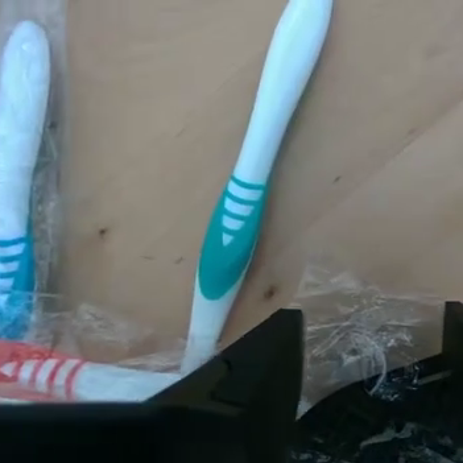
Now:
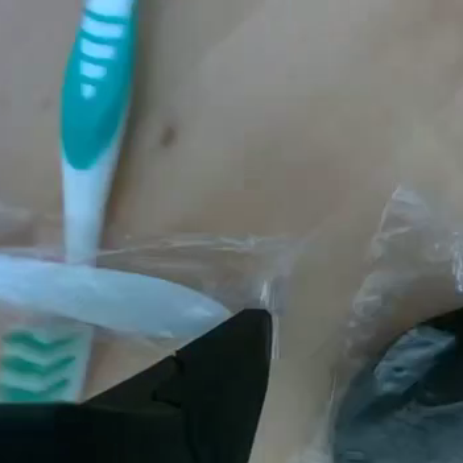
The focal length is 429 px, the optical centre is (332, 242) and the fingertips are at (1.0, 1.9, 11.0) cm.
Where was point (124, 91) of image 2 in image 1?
[252, 243]
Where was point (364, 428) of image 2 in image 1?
out of view
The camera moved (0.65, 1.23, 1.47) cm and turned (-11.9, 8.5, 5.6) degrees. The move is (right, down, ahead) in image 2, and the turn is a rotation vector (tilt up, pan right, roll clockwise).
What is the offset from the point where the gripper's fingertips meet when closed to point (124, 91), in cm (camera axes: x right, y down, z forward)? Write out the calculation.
Match in image 1: (252, 243)
Lens distortion: small
Without the rotation = (252, 243) rotated by (11.9, -8.5, -5.6) degrees = (177, 162)
Disparity in y = 162 - 91 = 71 px
Pixels from centre = 162 - 242 = -80 px
Depth = (focal length · move down - pixels from centre · move ahead) / disparity = (429 · 1.23 - (-80) · 1.47) / 71 = (527.67 - (-117.6)) / 71 = 645.27 / 71 = 9.1 cm
Right of the camera = (x - centre x) · depth / focal length = (124 - 332) · 9.1 / 429 = -4.4 cm
Down from the camera = (y - centre y) · depth / focal length = (91 - 242) · 9.1 / 429 = -3.2 cm
Offset = (right, down, depth) - fingertips = (-4.4, -3.2, 9.1) - (1.0, 1.9, 11.0) = (-5.4, -5.1, -1.9) cm
Would closing now pinch that exact spot? no
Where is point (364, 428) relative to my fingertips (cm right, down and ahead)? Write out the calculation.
Match in image 1: out of view, so can't triangulate
Estimated depth ≈ 11.2 cm
Right of the camera = (x - centre x) · depth / focal length = (364 - 332) · 11.2 / 429 = 0.8 cm
Down from the camera = (y - centre y) · depth / focal length = (428 - 242) · 11.2 / 429 = 4.9 cm
Offset = (right, down, depth) - fingertips = (0.8, 4.9, 11.2) - (1.0, 1.9, 11.0) = (-0.2, 3.0, 0.2) cm
Would closing now pinch that exact spot? no
